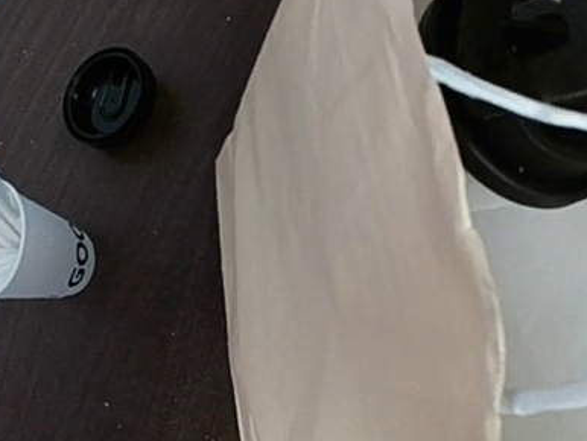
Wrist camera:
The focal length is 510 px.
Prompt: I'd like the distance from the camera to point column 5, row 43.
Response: About 20.2 in.

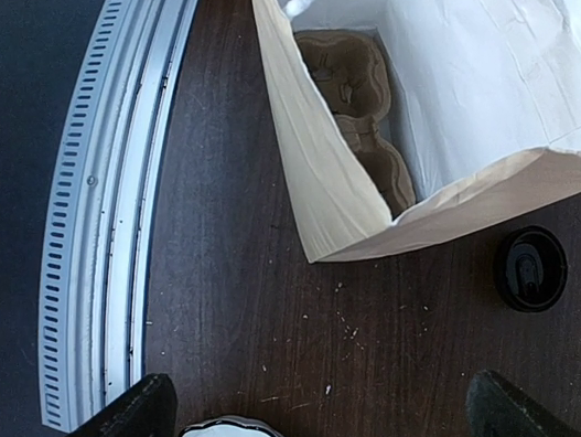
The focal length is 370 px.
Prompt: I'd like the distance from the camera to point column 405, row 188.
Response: About 12.7 in.

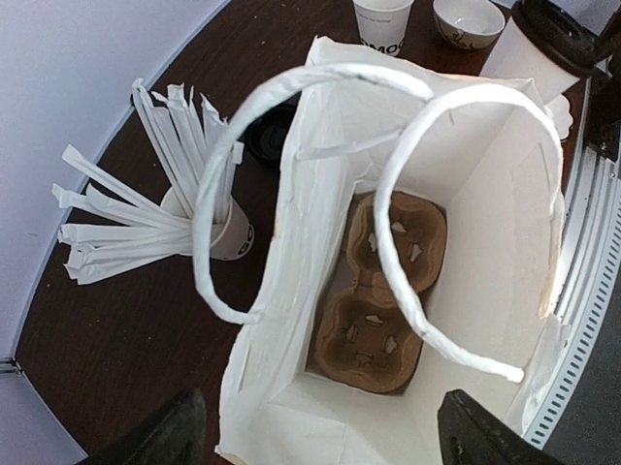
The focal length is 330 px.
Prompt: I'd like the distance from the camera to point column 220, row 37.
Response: About 20.3 in.

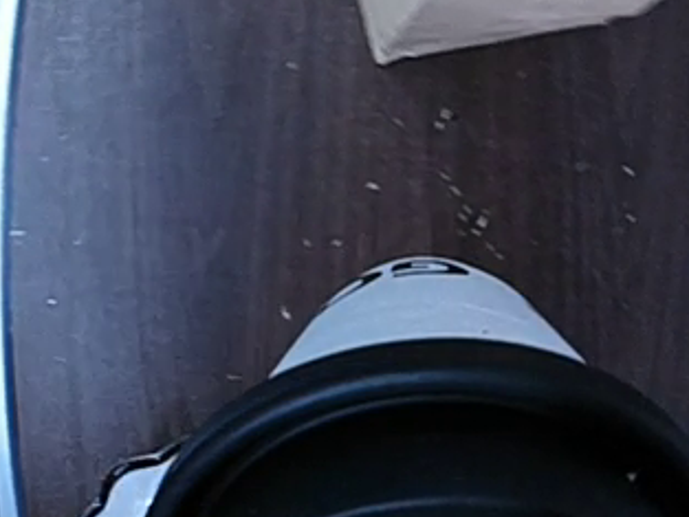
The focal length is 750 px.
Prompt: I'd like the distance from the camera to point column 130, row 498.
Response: About 10.6 in.

